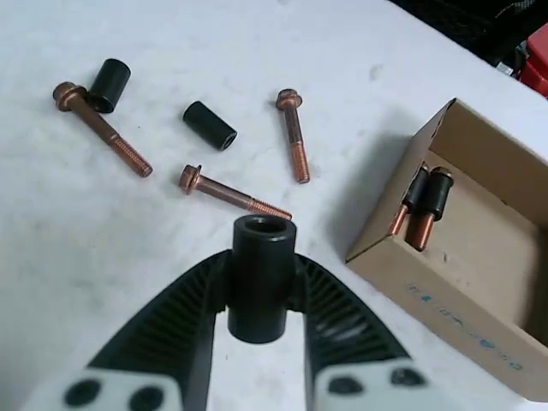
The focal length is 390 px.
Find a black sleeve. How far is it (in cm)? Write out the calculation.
Location: (261, 292)
Endpoints: (259, 344), (265, 214)
Size in pixels = sqrt((265 - 259)^2 + (344 - 214)^2) = 130 px
True size ≈ 4.2 cm
Depth = focal length * true size / size in pixels = 390 * 4.2 / 130 = 12.6 cm
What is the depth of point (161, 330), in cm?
9.1
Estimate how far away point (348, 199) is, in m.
0.27
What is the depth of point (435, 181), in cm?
27.7
